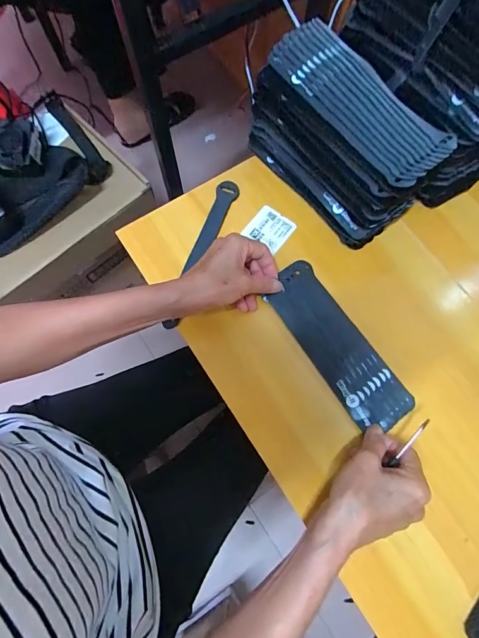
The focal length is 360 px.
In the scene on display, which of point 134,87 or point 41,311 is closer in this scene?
point 41,311

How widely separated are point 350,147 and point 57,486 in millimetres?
414

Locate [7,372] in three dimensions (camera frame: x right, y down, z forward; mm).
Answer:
(-205, 48, 318)

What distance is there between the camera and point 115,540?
330 mm

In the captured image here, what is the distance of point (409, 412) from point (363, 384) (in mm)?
56

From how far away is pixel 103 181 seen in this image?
0.630m

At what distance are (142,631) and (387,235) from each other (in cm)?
50.5

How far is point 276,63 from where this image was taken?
1.237 feet

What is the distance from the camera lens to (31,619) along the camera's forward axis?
20.1cm

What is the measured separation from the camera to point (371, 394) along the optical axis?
1.236 feet

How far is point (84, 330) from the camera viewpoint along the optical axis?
0.327 m

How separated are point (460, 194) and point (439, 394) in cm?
25.9

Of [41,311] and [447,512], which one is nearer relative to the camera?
[41,311]

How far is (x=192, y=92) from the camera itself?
107.8 cm

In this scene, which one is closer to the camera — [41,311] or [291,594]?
[291,594]

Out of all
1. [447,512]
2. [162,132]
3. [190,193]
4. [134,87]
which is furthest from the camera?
[162,132]

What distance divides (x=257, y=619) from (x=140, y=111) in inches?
44.56

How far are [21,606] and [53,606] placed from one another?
0.075ft

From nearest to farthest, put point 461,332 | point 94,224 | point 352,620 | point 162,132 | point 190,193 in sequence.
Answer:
1. point 461,332
2. point 190,193
3. point 94,224
4. point 352,620
5. point 162,132

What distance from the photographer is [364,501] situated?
0.279 metres

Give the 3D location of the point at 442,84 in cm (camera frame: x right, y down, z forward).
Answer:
(19.9, -23.1, 35.5)

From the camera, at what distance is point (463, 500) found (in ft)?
1.159

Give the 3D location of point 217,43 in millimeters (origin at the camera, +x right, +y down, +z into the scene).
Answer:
(-59, -731, 956)
